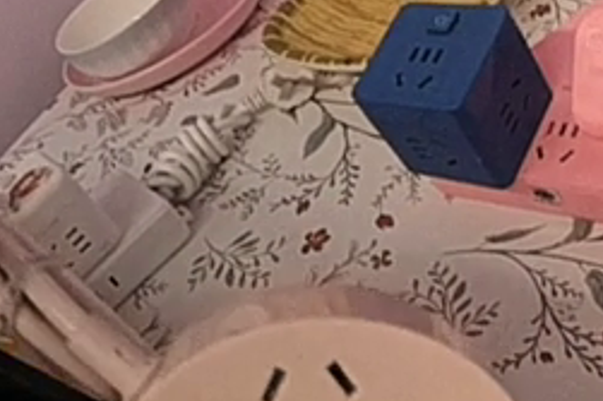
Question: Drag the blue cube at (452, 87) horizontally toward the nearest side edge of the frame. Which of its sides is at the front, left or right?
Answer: right

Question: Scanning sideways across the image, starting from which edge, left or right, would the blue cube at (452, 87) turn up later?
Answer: left

